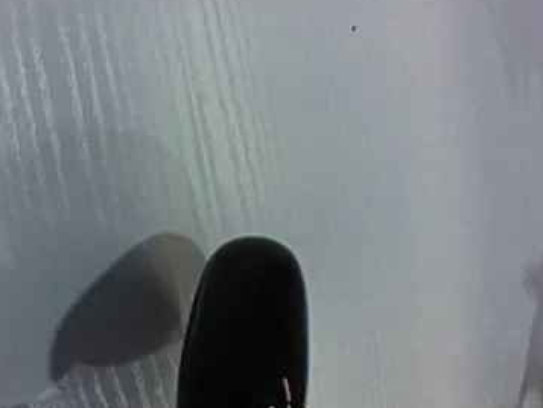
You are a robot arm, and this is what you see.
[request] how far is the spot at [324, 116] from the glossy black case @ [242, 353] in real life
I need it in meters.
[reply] 0.101 m
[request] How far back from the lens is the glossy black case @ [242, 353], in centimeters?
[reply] 8.3 cm
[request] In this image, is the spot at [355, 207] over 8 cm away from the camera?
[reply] Yes
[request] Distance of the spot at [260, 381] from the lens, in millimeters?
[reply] 81 mm
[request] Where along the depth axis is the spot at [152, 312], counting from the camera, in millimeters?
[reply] 123 mm
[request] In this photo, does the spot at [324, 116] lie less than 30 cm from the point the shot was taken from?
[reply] Yes
